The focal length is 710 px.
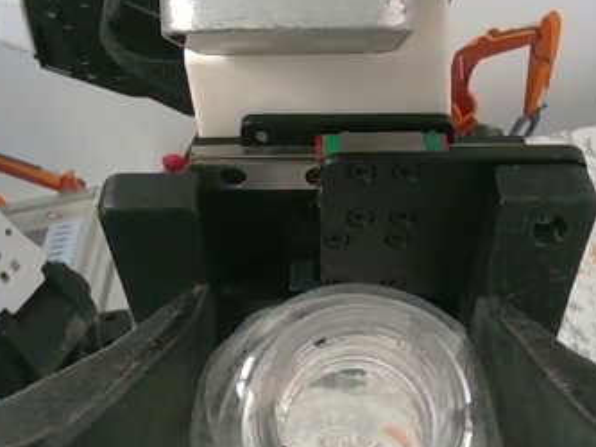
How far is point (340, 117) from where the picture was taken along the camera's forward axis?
0.527ft

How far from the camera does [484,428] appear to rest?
0.391ft

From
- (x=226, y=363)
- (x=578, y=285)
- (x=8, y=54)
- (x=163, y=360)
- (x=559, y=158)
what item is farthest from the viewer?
(x=8, y=54)

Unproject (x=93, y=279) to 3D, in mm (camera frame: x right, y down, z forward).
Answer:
(-201, 56, 717)

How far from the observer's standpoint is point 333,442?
0.120 metres

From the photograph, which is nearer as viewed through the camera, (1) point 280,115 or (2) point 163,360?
(2) point 163,360

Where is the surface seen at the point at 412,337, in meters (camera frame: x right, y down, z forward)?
(0.020, 0.020, 0.124)

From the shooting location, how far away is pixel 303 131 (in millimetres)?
161

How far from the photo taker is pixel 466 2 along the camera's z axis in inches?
27.94

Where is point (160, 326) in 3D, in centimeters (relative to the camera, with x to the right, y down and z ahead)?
(-2.3, 1.8, 12.2)

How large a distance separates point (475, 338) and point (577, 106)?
28.92 inches

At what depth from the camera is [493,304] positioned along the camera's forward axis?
0.437 ft

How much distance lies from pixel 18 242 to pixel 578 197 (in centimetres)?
41.8

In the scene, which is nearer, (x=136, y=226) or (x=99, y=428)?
(x=99, y=428)

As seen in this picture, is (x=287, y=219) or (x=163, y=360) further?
(x=287, y=219)

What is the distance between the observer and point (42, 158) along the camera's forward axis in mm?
822

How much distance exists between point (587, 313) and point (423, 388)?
48.5 cm

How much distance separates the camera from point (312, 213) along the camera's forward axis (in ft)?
0.541

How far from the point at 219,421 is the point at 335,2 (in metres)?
0.073

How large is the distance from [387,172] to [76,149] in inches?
28.27

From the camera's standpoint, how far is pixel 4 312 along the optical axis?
0.474 m

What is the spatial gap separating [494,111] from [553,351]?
2.405 ft

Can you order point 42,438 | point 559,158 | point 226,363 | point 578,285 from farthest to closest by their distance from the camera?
point 578,285 → point 559,158 → point 226,363 → point 42,438
